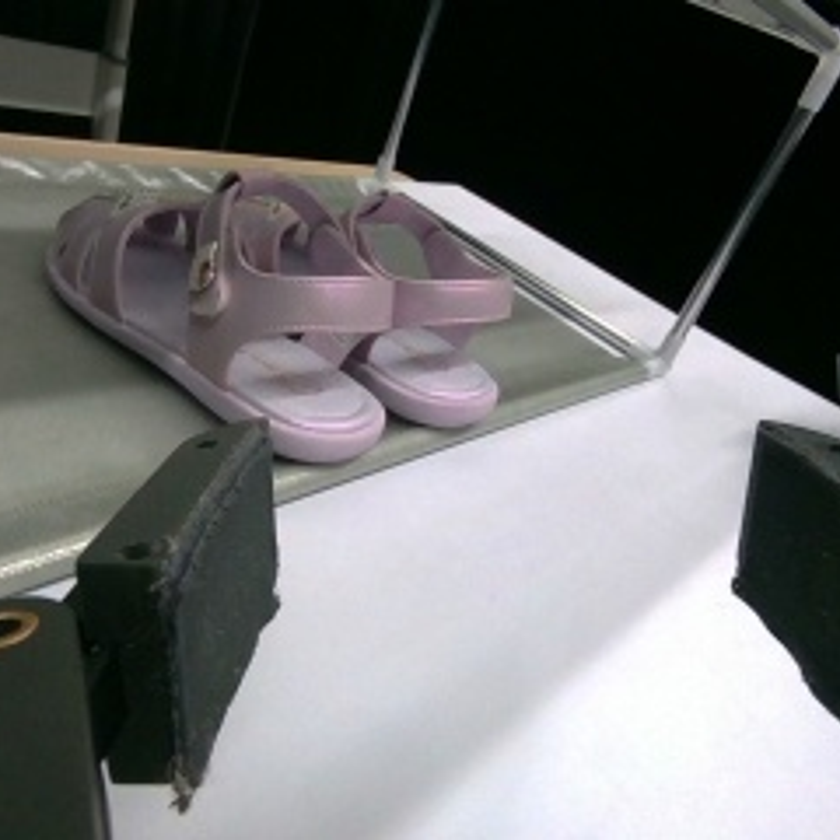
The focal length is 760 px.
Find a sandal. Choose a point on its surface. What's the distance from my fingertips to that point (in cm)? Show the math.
Where the fingertips would meet: pixel (513, 464), depth ~ 11.2 cm
Sandal: pixel (159, 274), depth ~ 30.7 cm
Ahead = object depth - fingertip depth = 30.7 - 11.2 = 19.5 cm
Right of the fingertips ~ -12.5 cm
Down from the fingertips ~ -6.5 cm
Straight-line distance = sqrt(ahead**2 + right**2 + down**2) = sqrt(19.5**2 + (-12.5)**2 + (-6.5)**2) = 24.1 cm
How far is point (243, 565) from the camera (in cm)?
9.2
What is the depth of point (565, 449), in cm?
34.1
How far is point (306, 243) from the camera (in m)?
0.292
